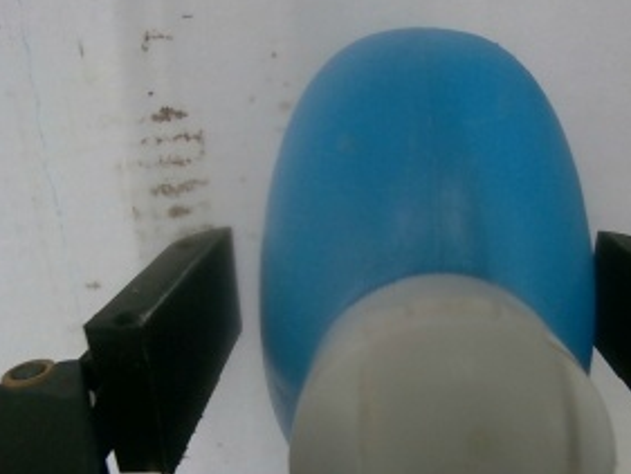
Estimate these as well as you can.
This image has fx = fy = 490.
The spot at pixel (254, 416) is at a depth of 26 centimeters.
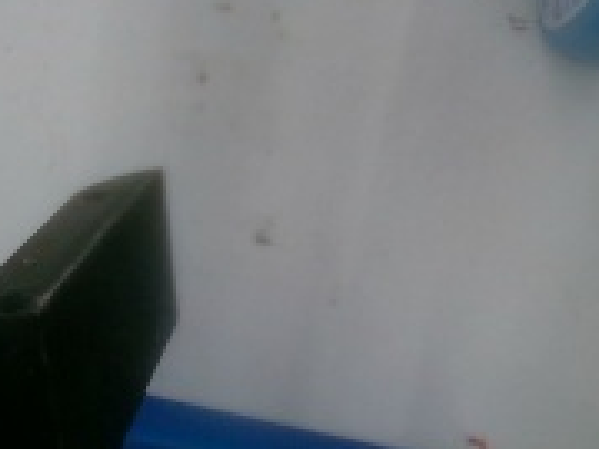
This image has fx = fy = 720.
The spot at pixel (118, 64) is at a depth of 32 centimeters.
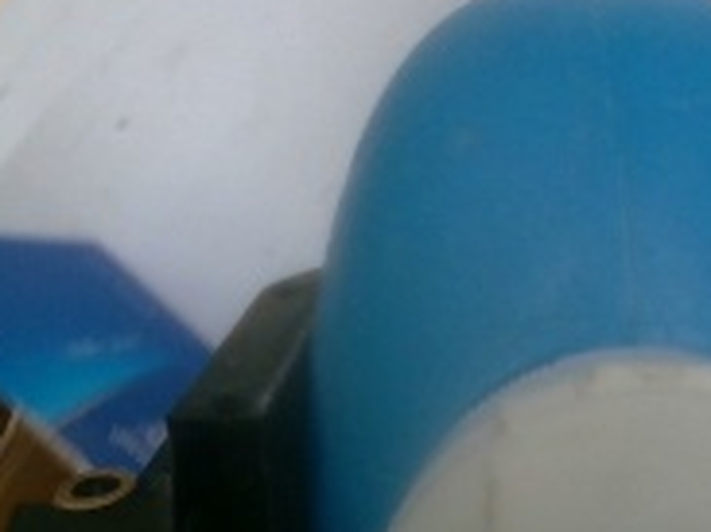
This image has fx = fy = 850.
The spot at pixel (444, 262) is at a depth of 8 centimeters.
